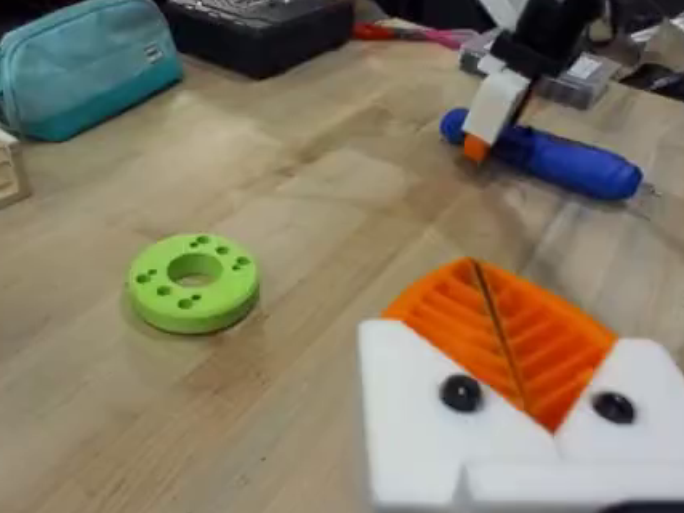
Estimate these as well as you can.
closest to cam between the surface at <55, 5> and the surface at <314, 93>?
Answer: the surface at <314, 93>
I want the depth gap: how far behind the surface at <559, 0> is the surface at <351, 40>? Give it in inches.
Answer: 15.5 inches
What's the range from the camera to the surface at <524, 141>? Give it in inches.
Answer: 23.4 inches
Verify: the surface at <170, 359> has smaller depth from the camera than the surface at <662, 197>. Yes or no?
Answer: yes
